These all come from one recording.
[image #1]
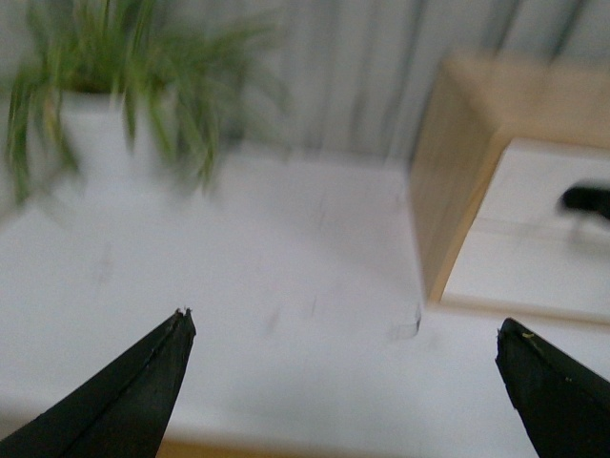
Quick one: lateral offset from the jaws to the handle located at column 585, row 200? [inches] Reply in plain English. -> That's 9.0 inches right.
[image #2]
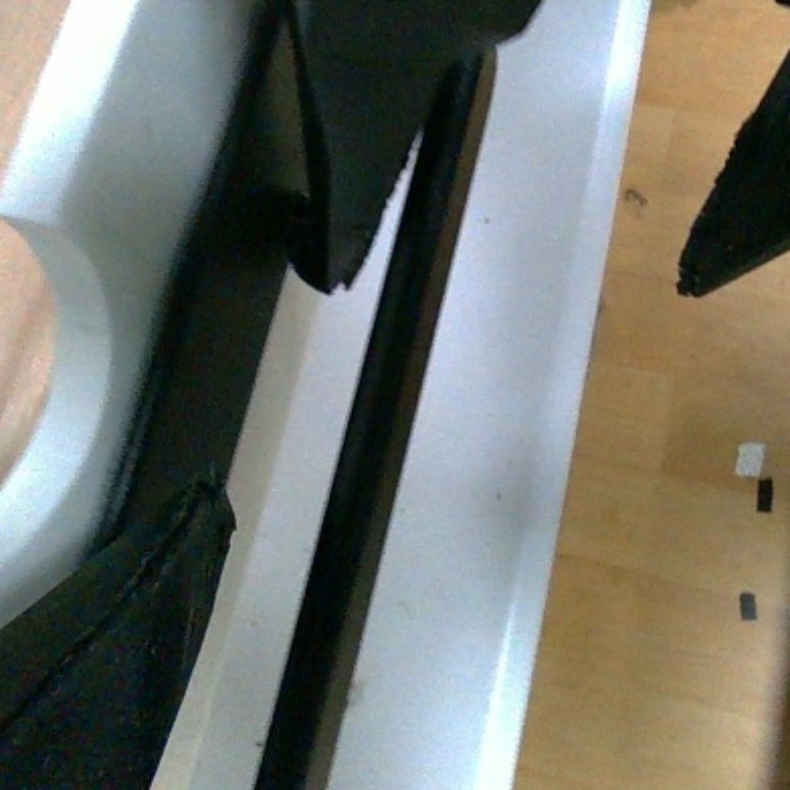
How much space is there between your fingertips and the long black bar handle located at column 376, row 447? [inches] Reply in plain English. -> That's about 0.9 inches.
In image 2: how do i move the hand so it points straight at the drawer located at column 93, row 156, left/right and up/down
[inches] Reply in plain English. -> Shift it 1.9 inches left and 1.6 inches up.
